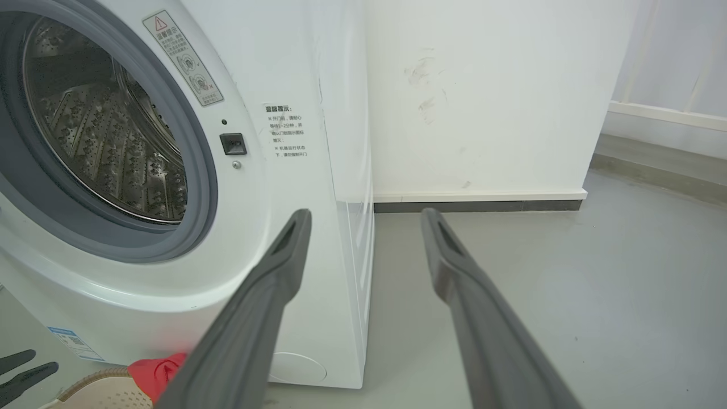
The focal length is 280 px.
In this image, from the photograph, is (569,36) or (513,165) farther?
(513,165)

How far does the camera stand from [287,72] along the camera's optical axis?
22.4 cm

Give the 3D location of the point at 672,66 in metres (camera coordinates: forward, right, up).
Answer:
(1.006, 1.192, 0.518)

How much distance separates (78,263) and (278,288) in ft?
1.757

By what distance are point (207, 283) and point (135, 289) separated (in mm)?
136

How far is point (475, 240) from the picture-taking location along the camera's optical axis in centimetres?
84.5

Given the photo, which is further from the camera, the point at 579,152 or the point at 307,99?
the point at 579,152

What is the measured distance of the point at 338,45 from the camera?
310mm

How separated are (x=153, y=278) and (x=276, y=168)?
30.6 centimetres

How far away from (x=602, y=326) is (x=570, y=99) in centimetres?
58.1

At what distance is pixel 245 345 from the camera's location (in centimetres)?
6.2

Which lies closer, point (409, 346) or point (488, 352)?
point (488, 352)

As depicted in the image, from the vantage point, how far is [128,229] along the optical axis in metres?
0.429

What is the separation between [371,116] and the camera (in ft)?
2.783

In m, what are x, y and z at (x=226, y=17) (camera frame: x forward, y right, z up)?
(0.206, -0.101, 0.138)

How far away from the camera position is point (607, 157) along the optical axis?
3.700 ft

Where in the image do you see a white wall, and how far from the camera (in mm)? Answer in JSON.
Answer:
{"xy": [482, 85], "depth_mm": 766}

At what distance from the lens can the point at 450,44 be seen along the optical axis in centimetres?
72.7
